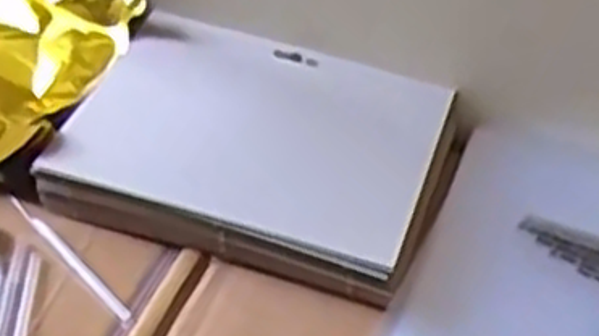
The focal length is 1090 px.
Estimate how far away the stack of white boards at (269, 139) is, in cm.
61.1
